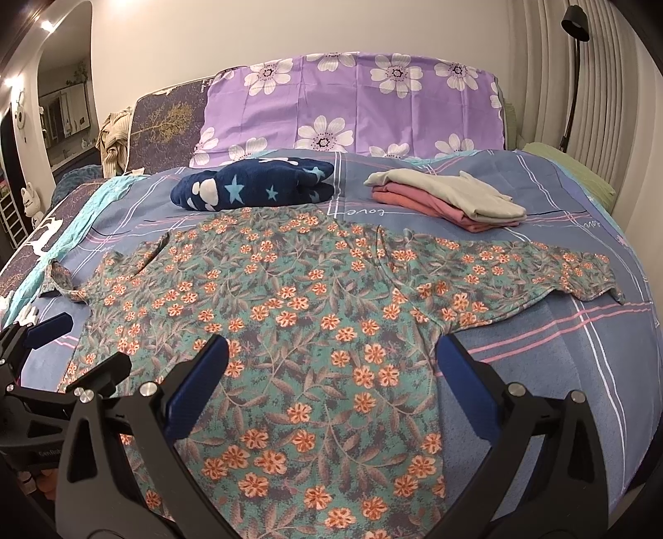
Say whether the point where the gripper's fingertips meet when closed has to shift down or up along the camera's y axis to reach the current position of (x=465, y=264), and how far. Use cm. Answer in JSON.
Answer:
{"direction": "up", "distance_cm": 3.5}

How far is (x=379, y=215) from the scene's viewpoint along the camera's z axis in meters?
0.409

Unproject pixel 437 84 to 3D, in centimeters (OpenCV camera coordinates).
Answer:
(48.0, -81.4, 87.9)

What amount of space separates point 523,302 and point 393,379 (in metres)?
0.171

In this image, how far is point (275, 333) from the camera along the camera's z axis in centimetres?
23.9

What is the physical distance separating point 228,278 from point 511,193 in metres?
0.682

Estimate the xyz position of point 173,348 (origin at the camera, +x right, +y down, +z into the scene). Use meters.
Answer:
(-0.166, 0.088, 0.218)

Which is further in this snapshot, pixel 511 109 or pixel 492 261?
pixel 511 109

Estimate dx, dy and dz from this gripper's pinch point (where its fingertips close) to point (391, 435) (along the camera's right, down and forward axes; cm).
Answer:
(4.4, 9.3, 2.9)

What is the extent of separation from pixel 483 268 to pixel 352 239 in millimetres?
180

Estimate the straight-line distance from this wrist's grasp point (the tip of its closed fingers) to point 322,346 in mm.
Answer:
105

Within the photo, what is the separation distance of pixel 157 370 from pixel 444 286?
12.50 inches

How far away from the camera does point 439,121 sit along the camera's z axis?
3.019 feet

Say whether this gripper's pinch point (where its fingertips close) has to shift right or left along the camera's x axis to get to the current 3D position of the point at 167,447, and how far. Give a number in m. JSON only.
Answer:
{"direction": "left", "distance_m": 0.043}

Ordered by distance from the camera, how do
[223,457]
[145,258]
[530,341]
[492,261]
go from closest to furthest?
1. [223,457]
2. [530,341]
3. [492,261]
4. [145,258]

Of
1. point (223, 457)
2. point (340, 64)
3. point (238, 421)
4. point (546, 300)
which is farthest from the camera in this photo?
point (340, 64)

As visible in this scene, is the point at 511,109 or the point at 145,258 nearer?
the point at 145,258

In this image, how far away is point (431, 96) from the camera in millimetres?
897

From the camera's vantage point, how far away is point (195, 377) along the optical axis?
0.254 ft

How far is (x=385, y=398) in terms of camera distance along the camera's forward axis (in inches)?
7.25

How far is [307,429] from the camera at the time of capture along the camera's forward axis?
165 mm

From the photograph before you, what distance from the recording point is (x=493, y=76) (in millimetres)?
830

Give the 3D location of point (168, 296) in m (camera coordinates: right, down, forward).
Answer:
(-0.206, 0.041, 0.273)

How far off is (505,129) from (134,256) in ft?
4.749

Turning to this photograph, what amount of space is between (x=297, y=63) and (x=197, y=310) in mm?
1150

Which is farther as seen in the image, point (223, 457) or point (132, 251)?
point (132, 251)

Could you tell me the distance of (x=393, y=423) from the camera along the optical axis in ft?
0.546
